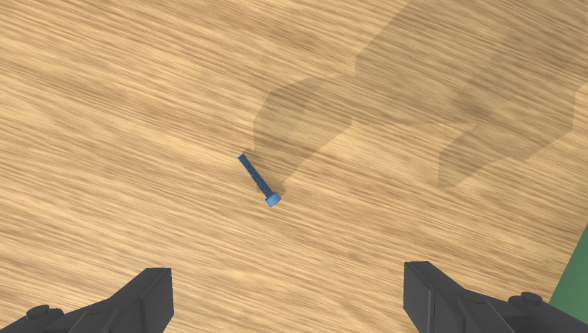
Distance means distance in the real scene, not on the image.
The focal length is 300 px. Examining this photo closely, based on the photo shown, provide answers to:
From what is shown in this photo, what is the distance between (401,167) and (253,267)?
3.95 inches

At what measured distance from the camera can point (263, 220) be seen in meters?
0.167

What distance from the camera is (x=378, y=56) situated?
15.9 cm

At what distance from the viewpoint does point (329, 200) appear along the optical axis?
0.167 meters

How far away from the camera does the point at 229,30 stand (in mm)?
155

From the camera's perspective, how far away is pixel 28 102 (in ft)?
0.511

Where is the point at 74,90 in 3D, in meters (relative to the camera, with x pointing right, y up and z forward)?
(-0.114, 0.039, 0.156)

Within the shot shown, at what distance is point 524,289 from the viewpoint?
0.178m

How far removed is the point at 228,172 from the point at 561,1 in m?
0.198

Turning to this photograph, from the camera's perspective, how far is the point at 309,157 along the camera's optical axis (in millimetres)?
164

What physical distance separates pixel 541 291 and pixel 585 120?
10.1 cm

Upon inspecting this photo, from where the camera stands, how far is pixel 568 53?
0.530 ft

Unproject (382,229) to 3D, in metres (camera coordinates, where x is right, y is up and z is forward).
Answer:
(0.050, -0.036, 0.170)

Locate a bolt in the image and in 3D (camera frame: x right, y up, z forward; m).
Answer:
(260,182), at (-0.018, -0.008, 0.159)

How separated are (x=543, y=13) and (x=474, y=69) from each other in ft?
0.148
